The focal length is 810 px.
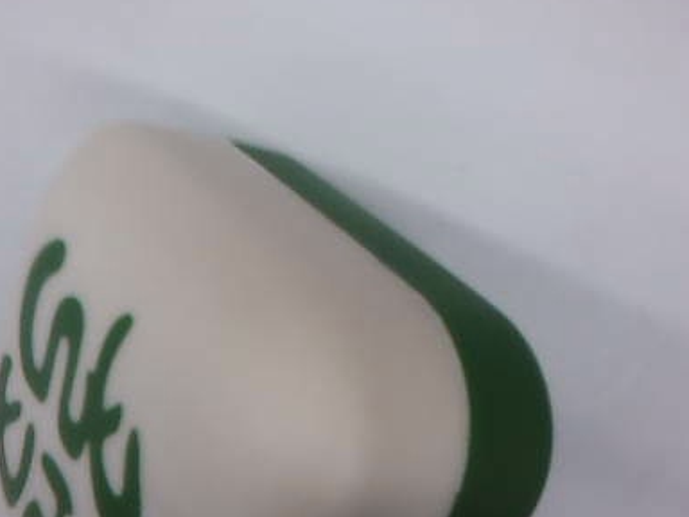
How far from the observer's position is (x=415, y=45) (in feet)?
0.72

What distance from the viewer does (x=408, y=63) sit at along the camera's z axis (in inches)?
8.60

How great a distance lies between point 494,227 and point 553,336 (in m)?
0.04

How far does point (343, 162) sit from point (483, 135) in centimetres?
3.8

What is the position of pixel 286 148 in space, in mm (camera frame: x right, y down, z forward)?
(-16, -30, 219)

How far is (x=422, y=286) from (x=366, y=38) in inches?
2.68

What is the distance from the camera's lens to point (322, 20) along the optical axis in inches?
8.53

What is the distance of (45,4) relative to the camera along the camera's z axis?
21.4 cm

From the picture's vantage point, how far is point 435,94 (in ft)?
0.72

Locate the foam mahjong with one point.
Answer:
(271, 404)

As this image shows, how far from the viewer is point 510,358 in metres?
0.23

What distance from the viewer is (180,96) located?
8.55 inches

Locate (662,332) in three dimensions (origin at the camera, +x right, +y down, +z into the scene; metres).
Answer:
(0.087, 0.020, 0.228)

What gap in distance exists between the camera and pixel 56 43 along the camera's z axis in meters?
0.21

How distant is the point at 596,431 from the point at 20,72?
0.18m
